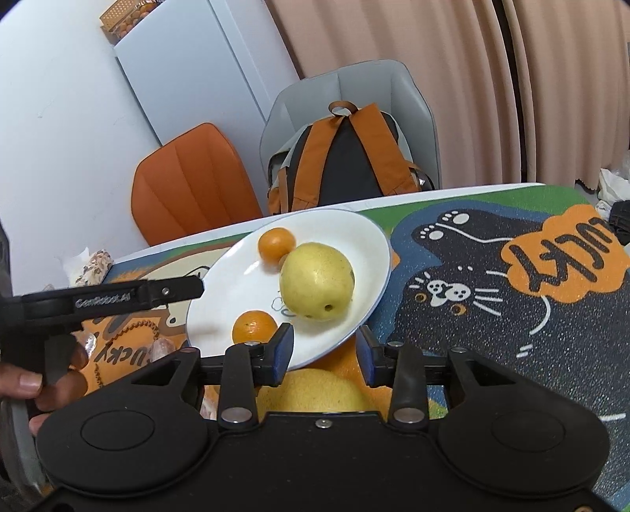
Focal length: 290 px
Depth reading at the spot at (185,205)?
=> Roughly 1033 millimeters from the viewpoint.
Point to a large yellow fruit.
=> (315,390)
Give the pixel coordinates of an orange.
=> (254,327)
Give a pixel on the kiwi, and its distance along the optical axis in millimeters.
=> No kiwi in view, so I can't say.
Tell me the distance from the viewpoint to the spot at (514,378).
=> The camera is 66 millimeters from the spot at (514,378).
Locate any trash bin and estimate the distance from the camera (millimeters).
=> The camera can't see the trash bin from here.
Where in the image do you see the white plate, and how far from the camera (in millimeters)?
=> (366,244), 276 millimeters
